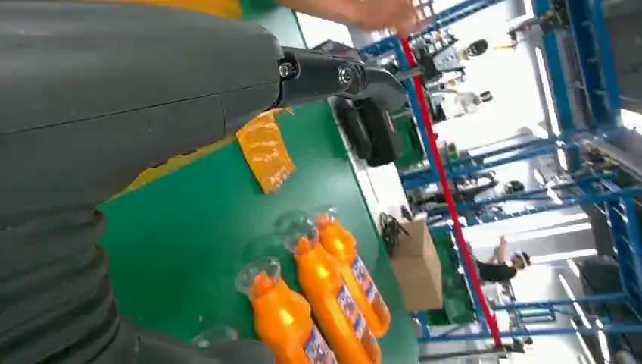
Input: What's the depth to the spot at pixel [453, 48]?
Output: 3.75 meters
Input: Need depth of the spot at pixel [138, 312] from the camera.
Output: 0.28 meters
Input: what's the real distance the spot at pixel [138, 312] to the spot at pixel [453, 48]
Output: 4.19 meters
